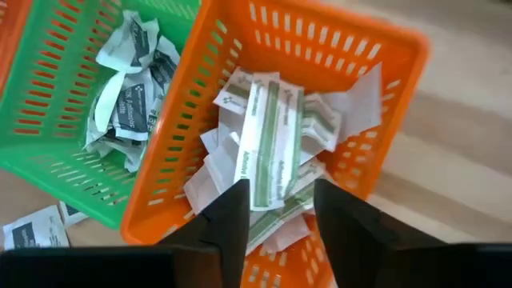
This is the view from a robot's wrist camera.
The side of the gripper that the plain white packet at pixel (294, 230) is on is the right.
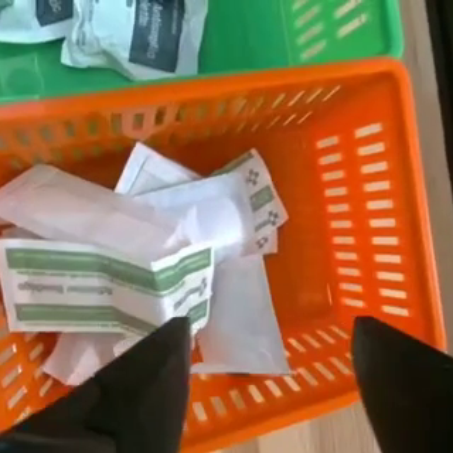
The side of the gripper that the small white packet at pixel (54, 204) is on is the left.
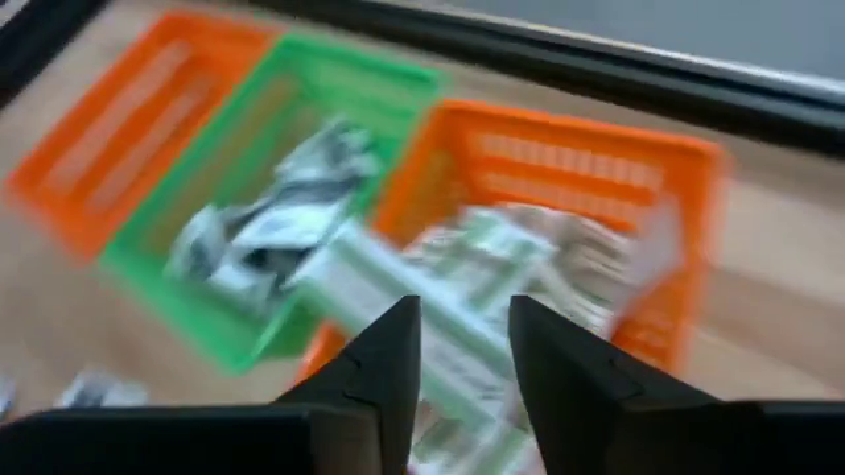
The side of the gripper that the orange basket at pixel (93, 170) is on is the left.
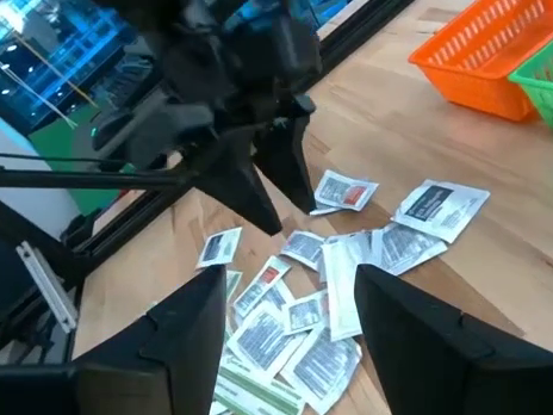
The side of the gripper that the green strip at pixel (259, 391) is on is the left.
